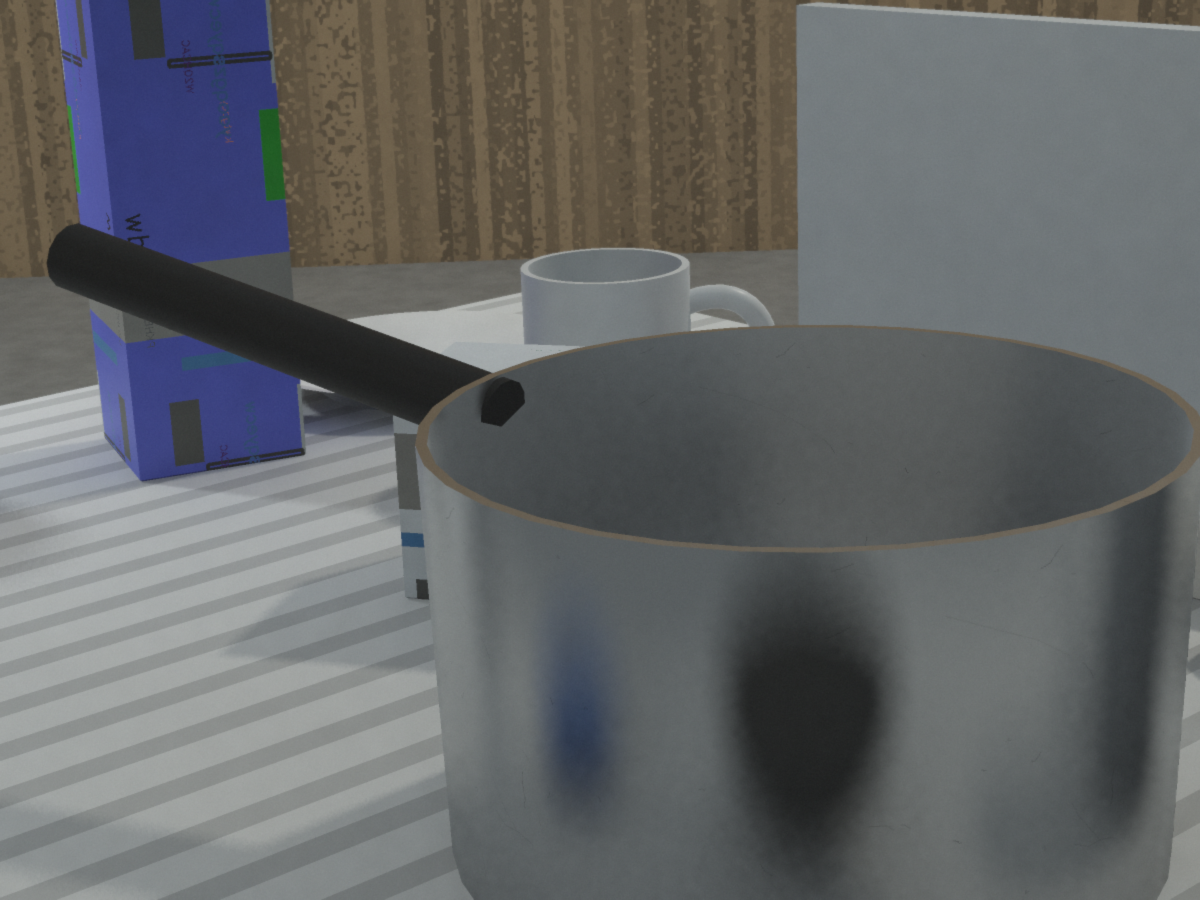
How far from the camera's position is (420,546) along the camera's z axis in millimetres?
728

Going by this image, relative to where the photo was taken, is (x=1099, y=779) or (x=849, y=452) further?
(x=849, y=452)

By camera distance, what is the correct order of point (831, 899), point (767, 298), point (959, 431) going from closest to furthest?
point (831, 899), point (959, 431), point (767, 298)

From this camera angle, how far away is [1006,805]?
0.46m

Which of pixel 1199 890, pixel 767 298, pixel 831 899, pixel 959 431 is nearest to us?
pixel 831 899

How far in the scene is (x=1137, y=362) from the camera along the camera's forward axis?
116.8 centimetres

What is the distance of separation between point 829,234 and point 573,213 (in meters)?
2.91

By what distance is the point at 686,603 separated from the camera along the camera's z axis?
1.464 ft

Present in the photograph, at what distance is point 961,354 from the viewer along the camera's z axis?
609 millimetres

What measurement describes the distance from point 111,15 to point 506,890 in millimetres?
456

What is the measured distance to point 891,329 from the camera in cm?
61.7

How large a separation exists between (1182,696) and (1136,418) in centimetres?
8.4

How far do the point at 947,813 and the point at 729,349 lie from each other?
0.666ft

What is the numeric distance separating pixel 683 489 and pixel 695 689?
7.29 inches

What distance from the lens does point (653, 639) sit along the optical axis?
452 mm

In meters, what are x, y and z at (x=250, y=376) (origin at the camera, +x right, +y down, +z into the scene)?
(-0.150, -0.032, 0.886)

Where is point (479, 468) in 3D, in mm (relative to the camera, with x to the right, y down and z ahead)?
(-34, 5, 578)

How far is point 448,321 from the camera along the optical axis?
107.7cm

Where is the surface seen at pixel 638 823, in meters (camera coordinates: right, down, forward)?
(0.009, 0.085, 0.470)

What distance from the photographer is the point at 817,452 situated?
2.077ft

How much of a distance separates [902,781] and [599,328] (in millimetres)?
395

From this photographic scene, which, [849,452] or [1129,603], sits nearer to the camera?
[1129,603]

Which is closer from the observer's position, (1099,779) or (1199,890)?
(1099,779)
